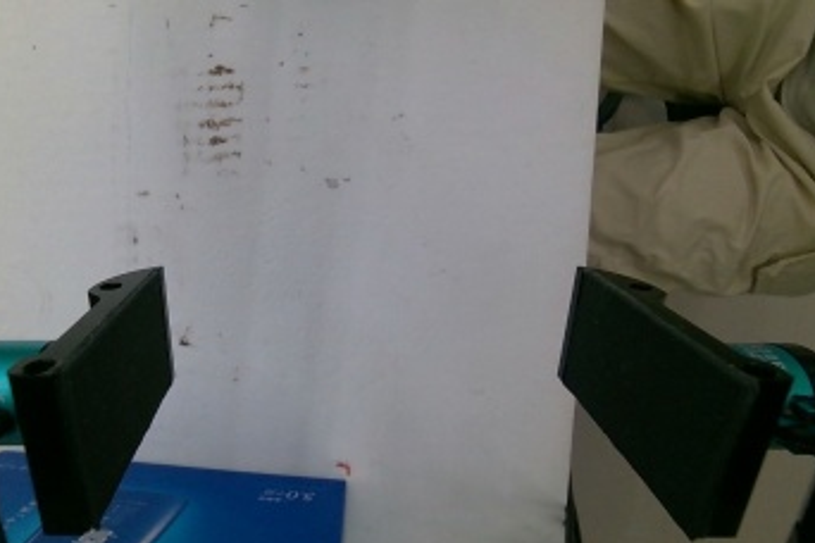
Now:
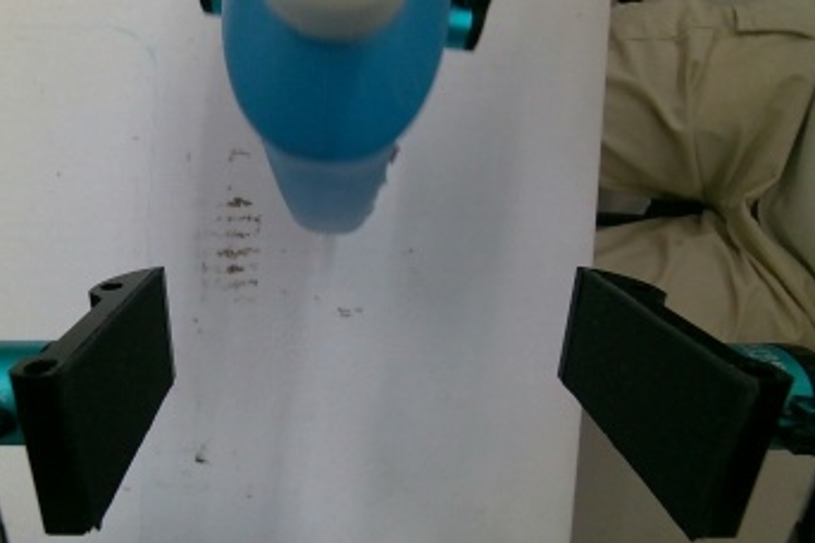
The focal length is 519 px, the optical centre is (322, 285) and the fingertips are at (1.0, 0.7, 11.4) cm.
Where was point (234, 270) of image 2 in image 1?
[217, 142]
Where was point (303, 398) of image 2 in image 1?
[290, 276]
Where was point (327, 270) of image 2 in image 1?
[313, 139]
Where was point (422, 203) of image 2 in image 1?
[414, 66]
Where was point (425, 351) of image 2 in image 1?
[418, 222]
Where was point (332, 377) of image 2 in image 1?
[320, 252]
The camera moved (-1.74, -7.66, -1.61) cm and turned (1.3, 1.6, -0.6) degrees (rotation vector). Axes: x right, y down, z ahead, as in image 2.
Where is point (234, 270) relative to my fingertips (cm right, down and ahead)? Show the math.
In image 1: (217, 142)
Lens distortion: small
Corrected for the turn = (217, 142) rotated by (-1.3, -1.6, 0.6) degrees = (204, 153)
Disparity in y = 153 - 270 = -117 px
Pixels from centre = 153 - 285 = -132 px
Depth = (focal length · move down - pixels from centre · move ahead) / disparity = (519 · (-7.66) - (-132) · (-1.61)) / (-117) = (-3975.54 - 212.52) / (-117) = -4188.06 / (-117) = 35.8 cm
Right of the camera = (x - centre x) · depth / focal length = (234 - 322) · 35.8 / 519 = -6.1 cm
Down from the camera = (y - centre y) · depth / focal length = (270 - 285) · 35.8 / 519 = -1.0 cm
Offset = (right, down, depth) - fingertips = (-6.1, -1.0, 35.8) - (1.0, 0.7, 11.4) = (-7.1, -1.7, 24.4) cm
Would closing now pinch that exact spot? no
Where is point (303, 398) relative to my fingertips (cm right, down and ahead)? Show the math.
In image 1: (290, 276)
Lens distortion: small
Corrected for the turn = (290, 276) rotated by (-1.3, -1.6, 0.6) degrees = (275, 287)
Disparity in y = 287 - 398 = -111 px
Pixels from centre = 287 - 285 = 2 px
Depth = (focal length · move down - pixels from centre · move ahead) / disparity = (519 · (-7.66) - 2 · (-1.61)) / (-111) = (-3975.54 - (-3.22)) / (-111) = -3972.32 / (-111) = 35.8 cm
Right of the camera = (x - centre x) · depth / focal length = (303 - 322) · 35.8 / 519 = -1.3 cm
Down from the camera = (y - centre y) · depth / focal length = (398 - 285) · 35.8 / 519 = 7.8 cm
Offset = (right, down, depth) - fingertips = (-1.3, 7.8, 35.8) - (1.0, 0.7, 11.4) = (-2.3, 7.1, 24.4) cm
Would closing now pinch that exact spot? no
